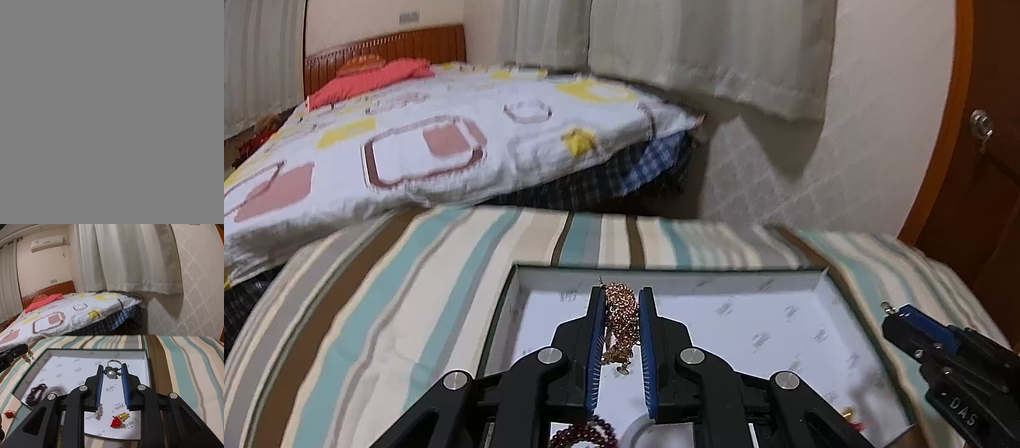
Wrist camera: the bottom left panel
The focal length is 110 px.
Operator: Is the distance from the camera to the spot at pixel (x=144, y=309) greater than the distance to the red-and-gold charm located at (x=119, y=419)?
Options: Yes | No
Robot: Yes
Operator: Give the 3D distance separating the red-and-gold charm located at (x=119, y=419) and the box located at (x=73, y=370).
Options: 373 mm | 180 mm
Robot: 180 mm
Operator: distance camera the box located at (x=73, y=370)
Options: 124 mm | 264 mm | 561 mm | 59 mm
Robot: 264 mm
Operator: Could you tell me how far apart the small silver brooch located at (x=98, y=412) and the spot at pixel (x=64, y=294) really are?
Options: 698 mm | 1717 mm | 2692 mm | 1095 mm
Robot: 2692 mm
